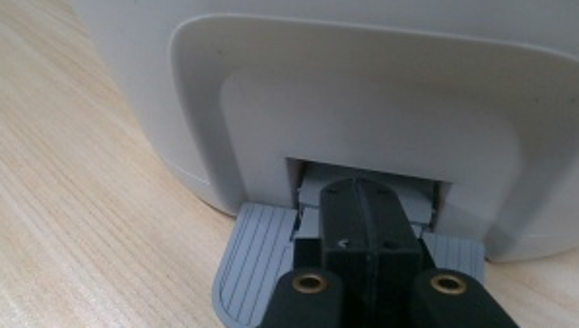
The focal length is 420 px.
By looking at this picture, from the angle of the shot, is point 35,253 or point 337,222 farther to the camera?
point 35,253

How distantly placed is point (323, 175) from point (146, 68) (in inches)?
1.81

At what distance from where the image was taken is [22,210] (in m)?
0.141

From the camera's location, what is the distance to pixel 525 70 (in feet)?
0.205

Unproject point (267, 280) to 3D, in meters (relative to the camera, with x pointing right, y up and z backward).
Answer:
(-0.005, -0.025, -0.090)

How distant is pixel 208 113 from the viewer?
0.311 feet

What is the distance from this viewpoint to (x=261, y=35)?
7.2 centimetres

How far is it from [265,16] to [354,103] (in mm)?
26

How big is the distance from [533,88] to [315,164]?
0.173ft

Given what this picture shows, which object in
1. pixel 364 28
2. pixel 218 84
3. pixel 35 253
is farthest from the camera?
pixel 35 253

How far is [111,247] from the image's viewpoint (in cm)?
13.0

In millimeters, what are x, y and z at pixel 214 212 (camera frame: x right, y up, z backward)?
(-24, -16, -135)

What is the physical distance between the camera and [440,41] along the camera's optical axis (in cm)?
6.2

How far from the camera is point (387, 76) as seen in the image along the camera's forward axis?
2.91 inches

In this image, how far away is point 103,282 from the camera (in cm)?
12.2

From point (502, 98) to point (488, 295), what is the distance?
0.033 metres

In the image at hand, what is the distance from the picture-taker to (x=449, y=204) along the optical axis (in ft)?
0.327

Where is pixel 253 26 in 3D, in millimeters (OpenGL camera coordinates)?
(-6, 22, -70)

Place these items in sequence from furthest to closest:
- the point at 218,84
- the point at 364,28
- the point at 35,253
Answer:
1. the point at 35,253
2. the point at 218,84
3. the point at 364,28

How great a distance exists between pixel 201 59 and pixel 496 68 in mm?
51

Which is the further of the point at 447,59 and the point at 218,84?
the point at 218,84
